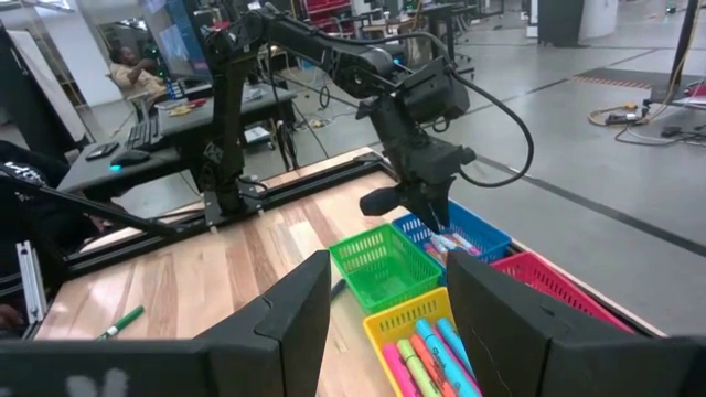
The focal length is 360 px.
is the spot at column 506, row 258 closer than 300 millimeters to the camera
No
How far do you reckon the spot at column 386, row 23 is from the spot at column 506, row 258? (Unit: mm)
Roughly 4578 millimeters
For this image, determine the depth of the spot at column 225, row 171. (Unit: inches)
Roughly 28.7 inches
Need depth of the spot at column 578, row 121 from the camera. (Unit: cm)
Roughly 297.7 centimeters
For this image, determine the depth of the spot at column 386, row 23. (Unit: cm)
Roughly 442.7 centimeters
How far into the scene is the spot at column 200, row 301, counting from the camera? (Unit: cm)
Roughly 58.1 centimeters
